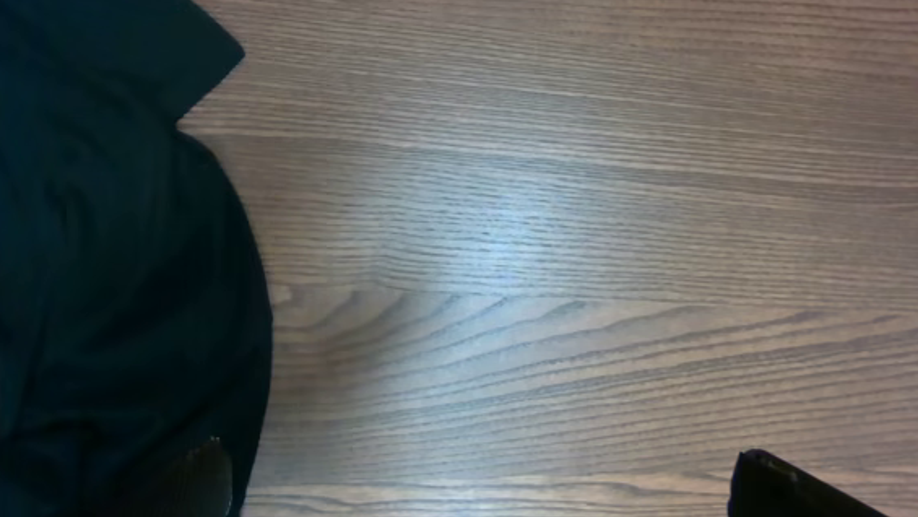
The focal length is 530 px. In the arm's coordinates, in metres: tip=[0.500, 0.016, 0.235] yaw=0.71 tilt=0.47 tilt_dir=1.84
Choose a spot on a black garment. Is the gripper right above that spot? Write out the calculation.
Black garment: pixel (116, 301)
Going straight down, the gripper lands at: (400, 324)
Offset right in the picture ≈ -0.156 m
Offset up in the picture ≈ 0.015 m
Picture right, in the arm's axes = (cos(yaw), sin(yaw)) = (cos(0.71), sin(0.71)) = (0.758, 0.652)
Picture up, in the arm's axes = (-sin(yaw), cos(yaw)) = (-0.652, 0.758)
Move = offset right × picture right + offset up × picture up = -0.156 × (0.758, 0.652) + 0.015 × (-0.652, 0.758) = (-0.128, -0.090) m
Goal = tip + move = (0.500, 0.016) + (-0.128, -0.090) = (0.372, -0.074) m
Distance to move = √((-0.128)² + (-0.090)²) = 0.156 m
Lined up (within 0.02 m)? 0.156 ≥ 0.02, so no
